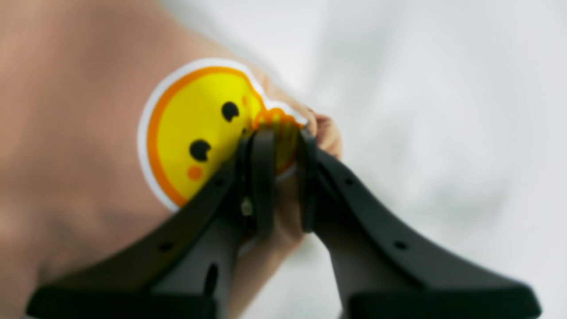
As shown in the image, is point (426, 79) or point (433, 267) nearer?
point (433, 267)

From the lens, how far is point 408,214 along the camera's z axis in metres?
0.135

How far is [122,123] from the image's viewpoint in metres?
0.118

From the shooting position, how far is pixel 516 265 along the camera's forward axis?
13.3cm

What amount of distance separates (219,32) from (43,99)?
0.312 feet

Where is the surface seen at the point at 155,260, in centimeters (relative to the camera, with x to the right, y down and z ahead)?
(-2.9, 2.2, 5.4)

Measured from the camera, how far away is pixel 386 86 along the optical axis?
0.460ft

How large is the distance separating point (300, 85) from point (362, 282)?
0.350 feet

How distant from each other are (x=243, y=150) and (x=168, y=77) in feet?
0.187

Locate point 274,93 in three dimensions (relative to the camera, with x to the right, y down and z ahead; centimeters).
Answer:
(-0.5, -3.3, 12.1)

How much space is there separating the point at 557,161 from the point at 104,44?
254mm

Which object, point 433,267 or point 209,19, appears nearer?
point 433,267

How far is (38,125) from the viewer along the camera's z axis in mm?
118

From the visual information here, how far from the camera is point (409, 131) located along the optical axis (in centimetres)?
13.9

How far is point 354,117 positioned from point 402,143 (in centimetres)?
3.1

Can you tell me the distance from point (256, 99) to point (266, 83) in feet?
0.036

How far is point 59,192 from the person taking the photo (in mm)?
117

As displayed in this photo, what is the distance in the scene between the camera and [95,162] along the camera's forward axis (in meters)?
0.118

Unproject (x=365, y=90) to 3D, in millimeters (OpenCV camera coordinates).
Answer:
(47, -40, 140)

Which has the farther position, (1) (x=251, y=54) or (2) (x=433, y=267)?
(1) (x=251, y=54)

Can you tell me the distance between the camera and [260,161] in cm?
9.2
